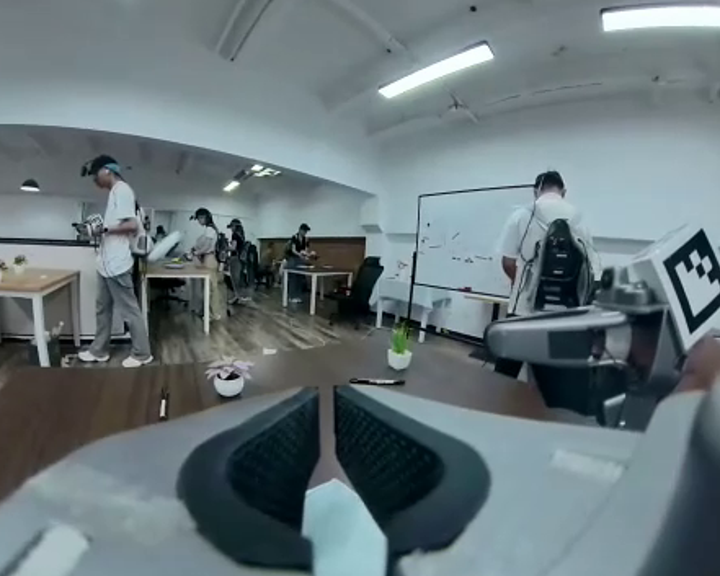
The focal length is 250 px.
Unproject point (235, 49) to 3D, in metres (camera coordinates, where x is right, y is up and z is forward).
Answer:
(-1.266, 2.613, 1.753)

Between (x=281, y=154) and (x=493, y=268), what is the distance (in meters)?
2.587

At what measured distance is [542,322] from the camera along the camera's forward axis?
0.526 feet

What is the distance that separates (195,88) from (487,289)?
135.78 inches

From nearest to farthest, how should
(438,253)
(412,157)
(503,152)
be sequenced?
(438,253), (503,152), (412,157)

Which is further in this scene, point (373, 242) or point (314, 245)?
point (314, 245)

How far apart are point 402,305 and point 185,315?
305.5cm

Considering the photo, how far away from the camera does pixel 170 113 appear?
165.2 centimetres

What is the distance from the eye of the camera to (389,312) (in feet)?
12.336

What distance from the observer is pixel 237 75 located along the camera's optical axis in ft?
6.560

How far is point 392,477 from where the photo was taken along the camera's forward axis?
72 mm

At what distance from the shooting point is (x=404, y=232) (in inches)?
143.01

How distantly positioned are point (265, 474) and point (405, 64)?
333.7cm

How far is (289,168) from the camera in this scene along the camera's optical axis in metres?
2.734

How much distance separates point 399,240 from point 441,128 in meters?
1.771

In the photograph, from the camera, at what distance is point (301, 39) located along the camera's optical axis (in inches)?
71.56

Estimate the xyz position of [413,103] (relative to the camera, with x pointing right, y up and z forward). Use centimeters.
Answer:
(80.8, 244.7, 280.9)

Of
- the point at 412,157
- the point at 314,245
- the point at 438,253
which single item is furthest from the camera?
the point at 314,245

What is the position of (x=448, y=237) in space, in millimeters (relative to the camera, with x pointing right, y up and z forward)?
(787, 436, 2137)

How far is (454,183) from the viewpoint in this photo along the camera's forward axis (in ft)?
10.091

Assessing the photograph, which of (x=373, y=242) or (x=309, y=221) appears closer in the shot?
(x=373, y=242)

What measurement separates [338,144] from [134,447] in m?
3.777

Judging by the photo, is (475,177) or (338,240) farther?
(338,240)
